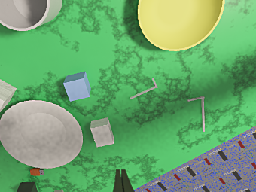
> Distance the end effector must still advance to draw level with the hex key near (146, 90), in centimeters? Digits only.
24.6
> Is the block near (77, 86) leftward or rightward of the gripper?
left
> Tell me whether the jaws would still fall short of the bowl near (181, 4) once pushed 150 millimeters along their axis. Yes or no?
Yes
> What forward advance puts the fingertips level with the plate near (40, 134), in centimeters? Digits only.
26.6
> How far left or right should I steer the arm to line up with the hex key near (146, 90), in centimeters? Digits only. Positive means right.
6.6
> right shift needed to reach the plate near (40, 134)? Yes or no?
No
